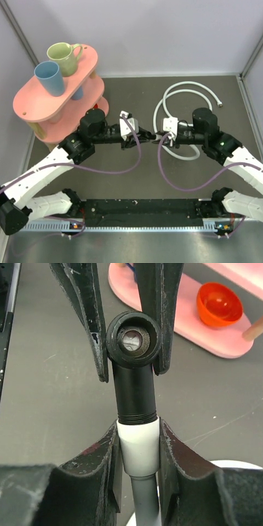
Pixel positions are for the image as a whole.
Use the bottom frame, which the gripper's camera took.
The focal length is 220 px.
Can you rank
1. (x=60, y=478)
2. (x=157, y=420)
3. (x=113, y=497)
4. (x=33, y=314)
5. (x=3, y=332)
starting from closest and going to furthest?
(x=60, y=478) → (x=113, y=497) → (x=157, y=420) → (x=3, y=332) → (x=33, y=314)

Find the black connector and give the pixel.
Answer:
(134,381)

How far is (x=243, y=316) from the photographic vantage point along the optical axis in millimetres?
546

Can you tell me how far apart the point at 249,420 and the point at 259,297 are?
0.259 metres

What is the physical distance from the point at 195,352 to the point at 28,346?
354 mm

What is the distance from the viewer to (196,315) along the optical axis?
1.659 feet

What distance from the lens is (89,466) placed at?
0.252 feet

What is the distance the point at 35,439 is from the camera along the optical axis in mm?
355

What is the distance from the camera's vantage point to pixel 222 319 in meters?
0.474

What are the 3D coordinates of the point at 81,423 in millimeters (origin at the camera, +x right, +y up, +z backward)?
(-86, -51, -380)

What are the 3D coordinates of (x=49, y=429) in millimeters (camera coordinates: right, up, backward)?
(-135, -58, -366)

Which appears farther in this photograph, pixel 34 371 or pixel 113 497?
pixel 34 371

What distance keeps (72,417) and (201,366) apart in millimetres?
305

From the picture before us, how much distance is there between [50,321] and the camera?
443 millimetres

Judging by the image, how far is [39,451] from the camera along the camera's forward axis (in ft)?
1.148

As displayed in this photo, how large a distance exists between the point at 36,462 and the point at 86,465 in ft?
1.008

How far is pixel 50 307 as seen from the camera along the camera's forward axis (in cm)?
45.5

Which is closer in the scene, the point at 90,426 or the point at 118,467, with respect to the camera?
the point at 118,467
